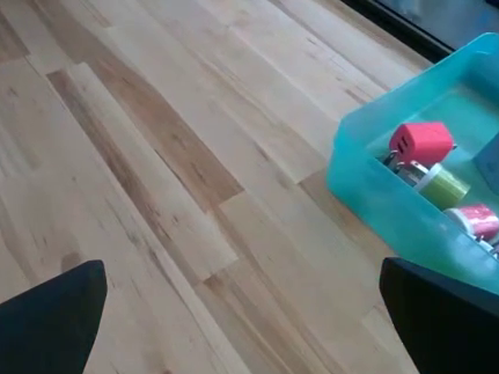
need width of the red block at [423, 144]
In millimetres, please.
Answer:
around 37 mm
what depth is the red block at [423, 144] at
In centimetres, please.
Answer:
around 33.2 cm
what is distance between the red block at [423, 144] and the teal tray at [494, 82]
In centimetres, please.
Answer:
around 16.4 cm
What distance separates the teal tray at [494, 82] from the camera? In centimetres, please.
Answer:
around 40.7 cm
